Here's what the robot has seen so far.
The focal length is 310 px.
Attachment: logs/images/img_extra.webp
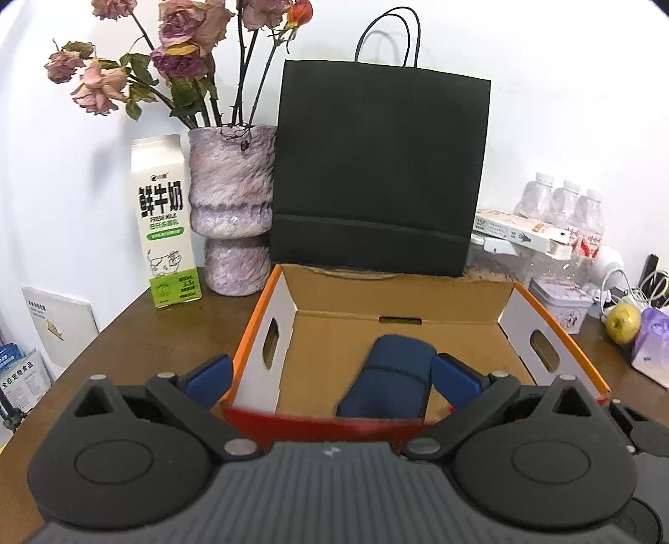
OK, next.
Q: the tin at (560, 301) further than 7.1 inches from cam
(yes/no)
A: Yes.
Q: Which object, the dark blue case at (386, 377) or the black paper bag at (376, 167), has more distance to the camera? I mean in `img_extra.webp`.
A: The black paper bag.
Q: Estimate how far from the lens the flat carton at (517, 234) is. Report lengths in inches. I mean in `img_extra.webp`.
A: Roughly 14 inches.
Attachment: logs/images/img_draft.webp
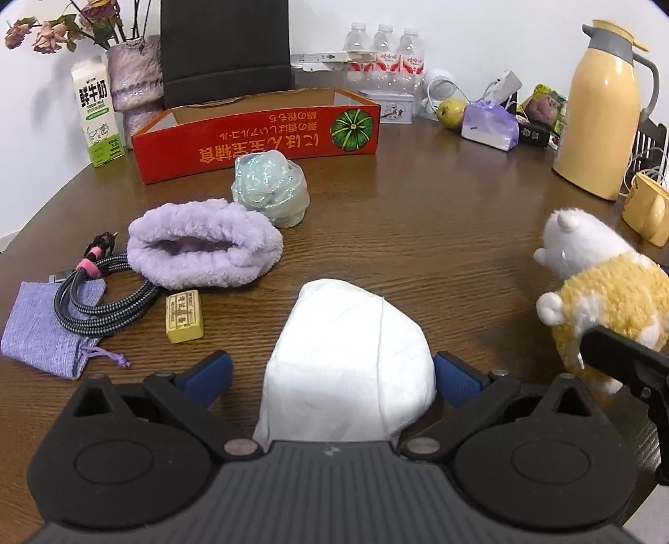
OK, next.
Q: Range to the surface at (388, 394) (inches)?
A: Roughly 5 inches.
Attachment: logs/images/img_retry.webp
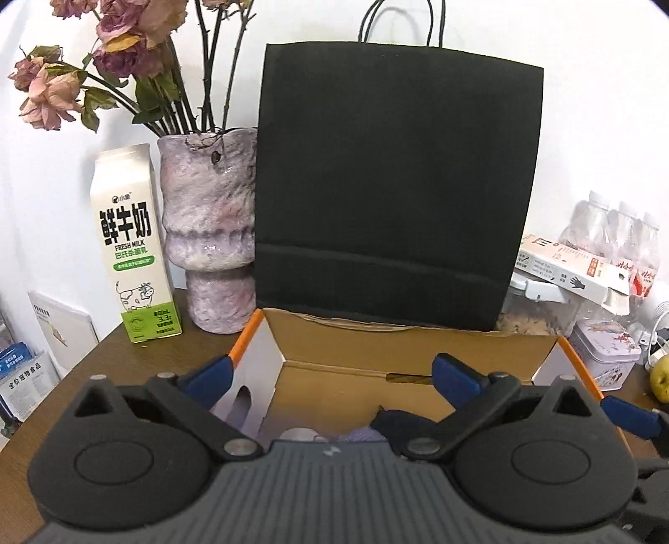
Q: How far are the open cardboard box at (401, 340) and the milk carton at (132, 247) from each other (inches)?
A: Roughly 12 inches.
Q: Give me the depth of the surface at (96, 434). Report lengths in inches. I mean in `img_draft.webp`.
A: Roughly 2 inches.
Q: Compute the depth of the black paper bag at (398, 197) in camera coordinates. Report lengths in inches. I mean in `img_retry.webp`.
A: Roughly 10 inches.
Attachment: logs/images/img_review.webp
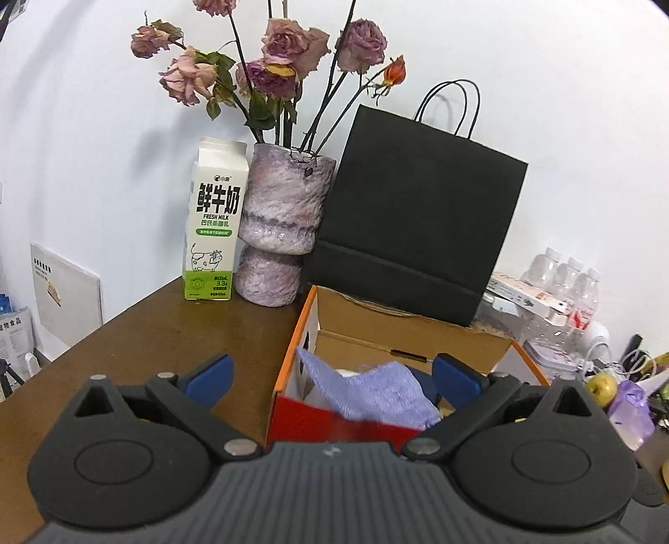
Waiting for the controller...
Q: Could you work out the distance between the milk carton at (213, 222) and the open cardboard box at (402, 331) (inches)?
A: Roughly 12 inches.
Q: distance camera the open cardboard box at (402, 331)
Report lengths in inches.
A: Roughly 17 inches.
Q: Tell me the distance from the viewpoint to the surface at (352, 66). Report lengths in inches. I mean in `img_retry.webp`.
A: Roughly 9 inches.
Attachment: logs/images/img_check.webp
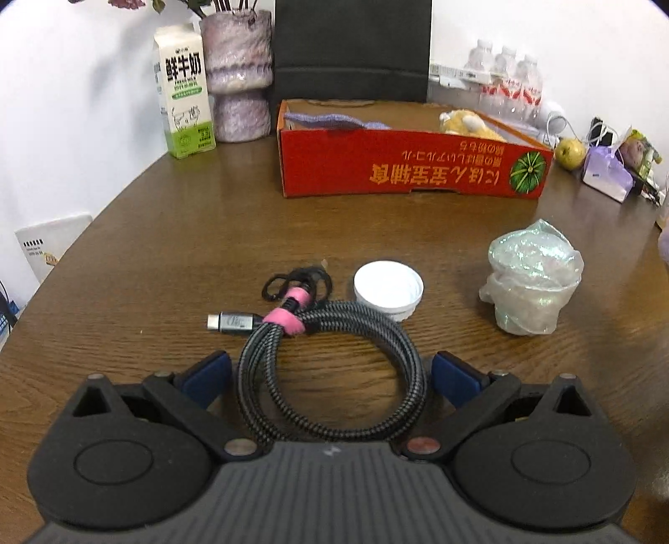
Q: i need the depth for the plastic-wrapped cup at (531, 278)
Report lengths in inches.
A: Roughly 6 inches.
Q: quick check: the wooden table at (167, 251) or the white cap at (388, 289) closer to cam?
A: The white cap.
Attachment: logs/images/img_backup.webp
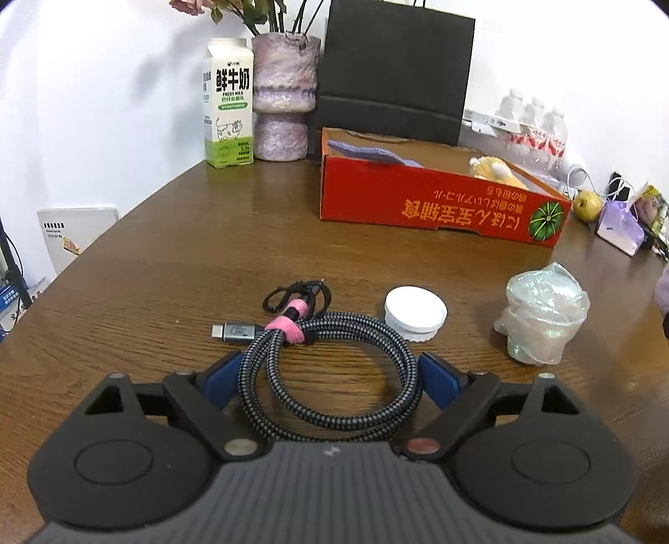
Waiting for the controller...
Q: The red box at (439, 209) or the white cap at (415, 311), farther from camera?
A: The red box.
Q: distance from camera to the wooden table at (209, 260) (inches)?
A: Roughly 10 inches.
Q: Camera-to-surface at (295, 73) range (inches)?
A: Roughly 17 inches.
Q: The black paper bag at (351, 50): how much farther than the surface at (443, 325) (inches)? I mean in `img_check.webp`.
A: Roughly 9 inches.
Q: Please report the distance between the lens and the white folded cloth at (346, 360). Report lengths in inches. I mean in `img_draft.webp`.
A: Roughly 6 inches.
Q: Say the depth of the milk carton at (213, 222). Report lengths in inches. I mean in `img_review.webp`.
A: Roughly 16 inches.
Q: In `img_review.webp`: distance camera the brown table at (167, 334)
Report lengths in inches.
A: Roughly 14 inches.
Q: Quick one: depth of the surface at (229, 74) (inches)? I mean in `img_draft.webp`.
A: Roughly 19 inches.
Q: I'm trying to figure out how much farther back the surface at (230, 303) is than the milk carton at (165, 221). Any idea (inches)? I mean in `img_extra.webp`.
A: Roughly 3 inches.
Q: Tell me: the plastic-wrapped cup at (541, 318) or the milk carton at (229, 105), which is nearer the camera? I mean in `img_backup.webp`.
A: The plastic-wrapped cup.
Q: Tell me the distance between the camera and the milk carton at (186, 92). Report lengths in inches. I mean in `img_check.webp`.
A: Roughly 15 inches.
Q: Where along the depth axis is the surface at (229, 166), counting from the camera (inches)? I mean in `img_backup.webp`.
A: Roughly 20 inches.
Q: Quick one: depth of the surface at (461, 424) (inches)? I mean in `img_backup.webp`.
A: Roughly 3 inches.
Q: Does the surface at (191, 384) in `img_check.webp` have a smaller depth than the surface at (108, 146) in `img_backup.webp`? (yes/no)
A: Yes.
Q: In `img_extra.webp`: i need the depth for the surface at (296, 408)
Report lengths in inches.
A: Roughly 11 inches.
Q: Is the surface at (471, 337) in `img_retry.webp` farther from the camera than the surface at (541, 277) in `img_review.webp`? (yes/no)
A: No.
